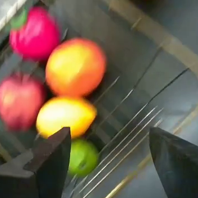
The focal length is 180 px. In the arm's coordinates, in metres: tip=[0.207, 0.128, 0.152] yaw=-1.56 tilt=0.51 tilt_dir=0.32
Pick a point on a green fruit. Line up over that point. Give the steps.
Green fruit: pixel (83, 157)
Spot straight below the gripper: (120, 129)
Offset right in the picture ≈ -0.045 m
Offset up in the picture ≈ -0.034 m
Picture right, in the arm's axes = (cos(yaw), sin(yaw)) = (cos(-1.56), sin(-1.56)) = (0.011, -1.000)
Picture up, in the arm's axes = (-sin(yaw), cos(yaw)) = (1.000, 0.011)
Move = offset right × picture right + offset up × picture up = -0.045 × (0.011, -1.000) + (-0.034) × (1.000, 0.011) = (-0.034, 0.045) m
New position = tip + move = (0.207, 0.128) + (-0.034, 0.045) = (0.173, 0.173) m
Length of the move = √((-0.034)² + 0.045²) = 0.056 m
Lined up already (within 0.02 m)? 0.056 ≥ 0.02, so no
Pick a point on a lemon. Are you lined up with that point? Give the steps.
Lemon: pixel (66, 115)
Spot straight below the gripper: (120, 129)
Offset right in the picture ≈ -0.065 m
Offset up in the picture ≈ 0.019 m
Picture right, in the arm's axes = (cos(yaw), sin(yaw)) = (cos(-1.56), sin(-1.56)) = (0.011, -1.000)
Picture up, in the arm's axes = (-sin(yaw), cos(yaw)) = (1.000, 0.011)
Move = offset right × picture right + offset up × picture up = -0.065 × (0.011, -1.000) + 0.019 × (1.000, 0.011) = (0.018, 0.065) m
New position = tip + move = (0.207, 0.128) + (0.018, 0.065) = (0.225, 0.193) m
Length of the move = √(0.018² + 0.065²) = 0.067 m
Lined up (within 0.02 m)? 0.067 ≥ 0.02, so no
